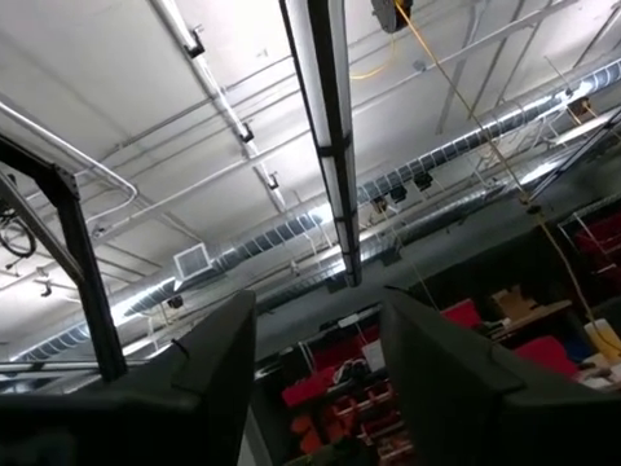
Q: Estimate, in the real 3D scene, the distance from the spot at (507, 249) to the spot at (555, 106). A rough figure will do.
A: ~1.7 m
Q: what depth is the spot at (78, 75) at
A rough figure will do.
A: ~2.1 m
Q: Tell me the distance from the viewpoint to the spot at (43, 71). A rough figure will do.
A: ~2.0 m
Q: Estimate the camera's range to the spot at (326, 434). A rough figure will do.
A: ~2.6 m
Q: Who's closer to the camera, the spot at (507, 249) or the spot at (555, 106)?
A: the spot at (555, 106)
